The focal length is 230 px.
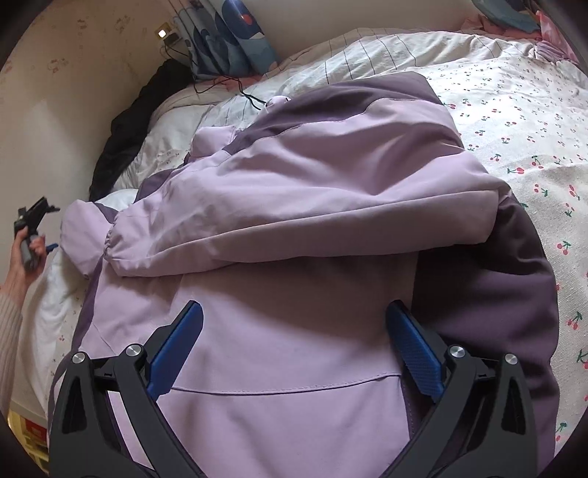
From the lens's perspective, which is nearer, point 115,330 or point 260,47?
point 115,330

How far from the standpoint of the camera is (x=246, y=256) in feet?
0.452

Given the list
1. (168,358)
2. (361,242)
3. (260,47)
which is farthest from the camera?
(260,47)

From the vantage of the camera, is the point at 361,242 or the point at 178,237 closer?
the point at 361,242

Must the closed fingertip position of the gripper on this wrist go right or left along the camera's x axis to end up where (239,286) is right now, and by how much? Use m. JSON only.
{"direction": "left", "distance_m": 0.037}

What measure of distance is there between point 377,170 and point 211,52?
932mm

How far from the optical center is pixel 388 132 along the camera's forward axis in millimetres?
122

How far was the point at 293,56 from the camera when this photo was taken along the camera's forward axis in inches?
23.78

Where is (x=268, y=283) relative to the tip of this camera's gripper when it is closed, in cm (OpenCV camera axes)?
(-1.7, -0.9, 1.2)

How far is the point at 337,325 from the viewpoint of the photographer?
0.378 feet

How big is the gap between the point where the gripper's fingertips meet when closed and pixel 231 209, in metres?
0.073

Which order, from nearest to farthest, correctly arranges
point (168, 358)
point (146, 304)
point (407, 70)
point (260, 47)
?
point (168, 358)
point (146, 304)
point (407, 70)
point (260, 47)

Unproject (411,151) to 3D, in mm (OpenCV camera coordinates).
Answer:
(72, -55, 119)

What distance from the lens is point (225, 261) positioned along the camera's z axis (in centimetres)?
14.9

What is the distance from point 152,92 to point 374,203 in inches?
39.44

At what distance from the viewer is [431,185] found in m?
0.094

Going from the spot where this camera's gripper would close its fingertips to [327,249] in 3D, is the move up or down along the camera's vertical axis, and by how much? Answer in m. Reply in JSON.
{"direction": "up", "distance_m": 0.032}

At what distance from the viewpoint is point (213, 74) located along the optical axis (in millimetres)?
684

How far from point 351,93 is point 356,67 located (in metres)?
0.342

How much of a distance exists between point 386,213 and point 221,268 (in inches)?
4.67

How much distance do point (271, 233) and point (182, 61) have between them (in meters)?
1.041

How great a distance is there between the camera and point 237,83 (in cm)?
65.4

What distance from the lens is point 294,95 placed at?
44.0 centimetres

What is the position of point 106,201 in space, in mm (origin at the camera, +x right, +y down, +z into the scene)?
(-531, -109, 477)

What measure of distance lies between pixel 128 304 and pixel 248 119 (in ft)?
1.525

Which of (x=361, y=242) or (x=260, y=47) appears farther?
(x=260, y=47)

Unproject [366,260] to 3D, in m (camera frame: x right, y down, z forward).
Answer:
(0.042, 0.012, 0.127)
